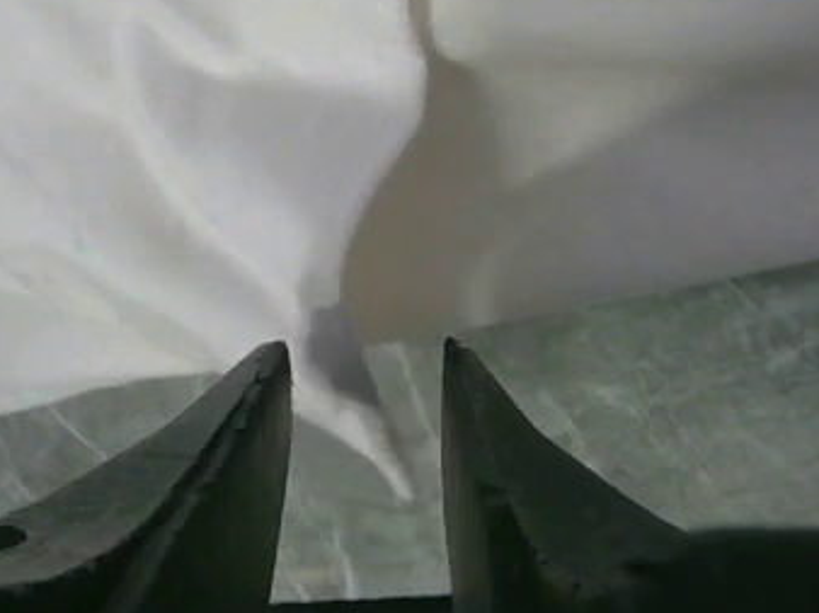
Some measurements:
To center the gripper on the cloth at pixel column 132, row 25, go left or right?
left
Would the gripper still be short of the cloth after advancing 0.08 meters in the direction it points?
no
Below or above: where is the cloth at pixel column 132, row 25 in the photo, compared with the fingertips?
above
